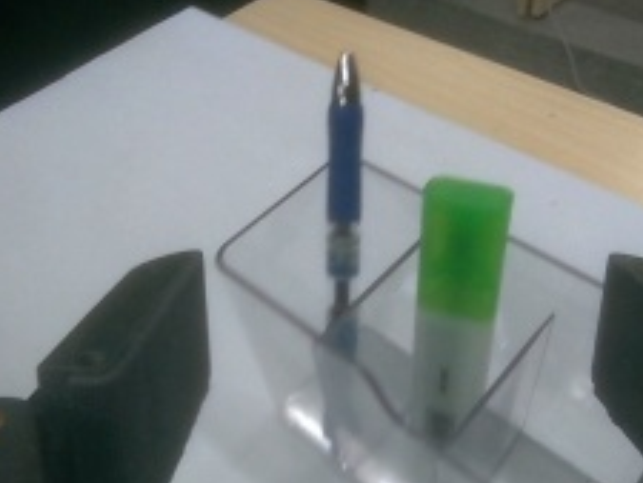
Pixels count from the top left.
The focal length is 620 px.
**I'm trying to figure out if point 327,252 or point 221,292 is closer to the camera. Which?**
Point 327,252.

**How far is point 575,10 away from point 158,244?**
Around 1.74 m.

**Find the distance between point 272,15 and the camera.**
Around 0.53 m.

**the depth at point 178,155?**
Around 0.38 m.

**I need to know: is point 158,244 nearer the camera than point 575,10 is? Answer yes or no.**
Yes.

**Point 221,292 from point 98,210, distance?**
Around 0.10 m.

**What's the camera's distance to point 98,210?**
Around 0.36 m.

